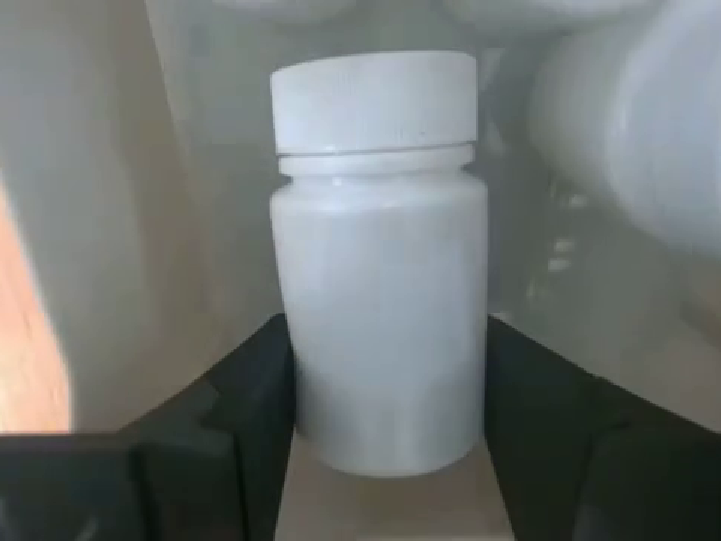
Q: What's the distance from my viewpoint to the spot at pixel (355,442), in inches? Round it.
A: 3 in
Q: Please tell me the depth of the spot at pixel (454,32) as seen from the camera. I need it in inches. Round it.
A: 4 in
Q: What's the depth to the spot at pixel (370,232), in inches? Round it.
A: 3 in
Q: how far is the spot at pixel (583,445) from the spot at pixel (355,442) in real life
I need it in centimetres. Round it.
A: 4 cm
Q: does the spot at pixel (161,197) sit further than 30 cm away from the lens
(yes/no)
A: no
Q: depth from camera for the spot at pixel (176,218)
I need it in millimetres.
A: 122 mm
